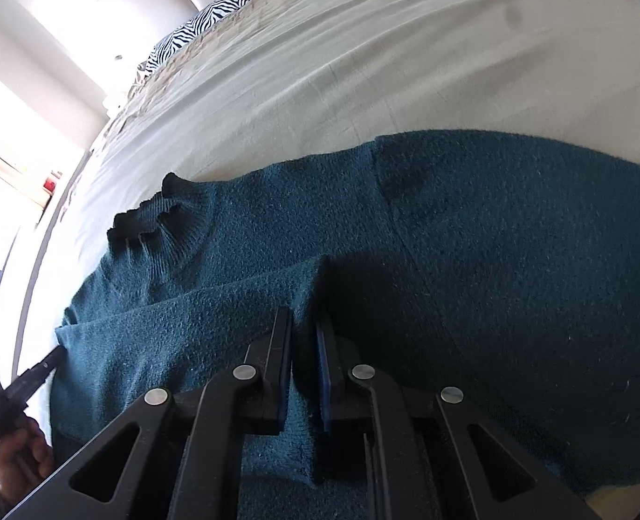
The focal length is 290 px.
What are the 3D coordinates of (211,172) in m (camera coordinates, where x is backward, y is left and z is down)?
(-0.236, 0.097, -0.078)

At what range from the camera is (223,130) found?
0.862ft

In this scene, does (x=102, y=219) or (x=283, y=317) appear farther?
(x=102, y=219)

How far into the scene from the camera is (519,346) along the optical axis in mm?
84

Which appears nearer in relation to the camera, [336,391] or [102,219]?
[336,391]

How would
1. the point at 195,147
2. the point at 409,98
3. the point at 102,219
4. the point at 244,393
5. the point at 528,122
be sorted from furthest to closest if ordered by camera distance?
the point at 102,219 > the point at 195,147 > the point at 409,98 > the point at 528,122 > the point at 244,393

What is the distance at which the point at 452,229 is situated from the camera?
0.114 m

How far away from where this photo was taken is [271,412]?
0.064m

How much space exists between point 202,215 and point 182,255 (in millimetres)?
33

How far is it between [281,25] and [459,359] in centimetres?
53.7

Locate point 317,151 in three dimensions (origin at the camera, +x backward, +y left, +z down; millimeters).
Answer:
(-181, 1, -71)

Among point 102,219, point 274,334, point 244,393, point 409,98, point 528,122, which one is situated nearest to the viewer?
point 244,393

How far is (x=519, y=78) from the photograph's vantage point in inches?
5.17

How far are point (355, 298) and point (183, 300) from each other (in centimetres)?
10.4

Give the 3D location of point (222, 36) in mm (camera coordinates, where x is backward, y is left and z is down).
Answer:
(-612, 274, -643)

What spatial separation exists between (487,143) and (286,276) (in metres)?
0.120

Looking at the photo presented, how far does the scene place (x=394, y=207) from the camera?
13.2 centimetres

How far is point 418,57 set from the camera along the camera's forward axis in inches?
6.86

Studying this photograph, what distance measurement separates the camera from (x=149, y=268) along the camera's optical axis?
21.3cm

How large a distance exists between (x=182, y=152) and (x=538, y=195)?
1.111 feet

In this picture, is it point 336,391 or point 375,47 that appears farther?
point 375,47

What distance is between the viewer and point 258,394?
0.226 feet

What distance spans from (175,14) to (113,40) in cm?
58.1
